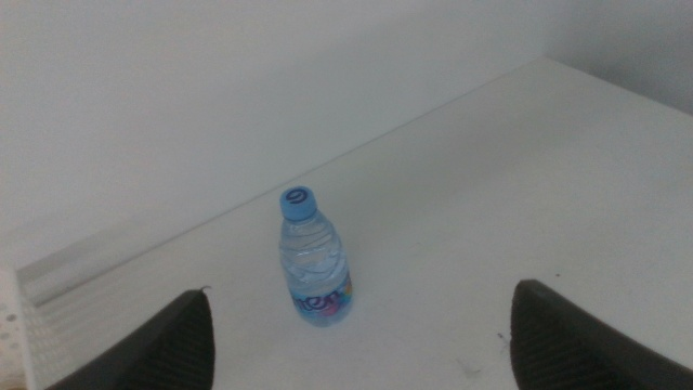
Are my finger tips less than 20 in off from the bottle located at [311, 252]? yes
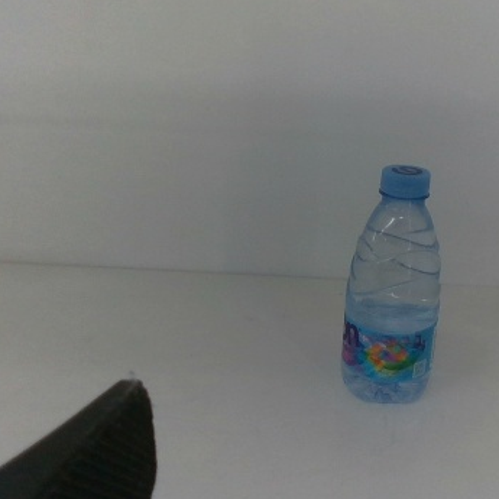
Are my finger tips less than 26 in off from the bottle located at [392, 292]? yes
